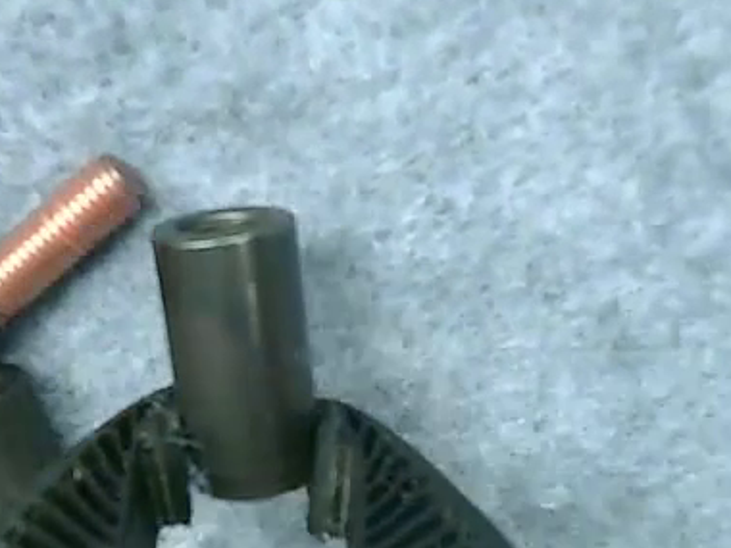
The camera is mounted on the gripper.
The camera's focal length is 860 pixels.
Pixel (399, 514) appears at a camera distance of 10.2 centimetres.
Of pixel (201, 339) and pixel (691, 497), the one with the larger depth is pixel (691, 497).
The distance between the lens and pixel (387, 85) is 11.8 centimetres.
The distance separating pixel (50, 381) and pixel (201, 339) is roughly 4.3 centimetres.
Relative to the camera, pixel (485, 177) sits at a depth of 12.4 centimetres.
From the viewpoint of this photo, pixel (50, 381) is 13.5 centimetres away.
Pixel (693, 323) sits 13.4 centimetres from the camera.
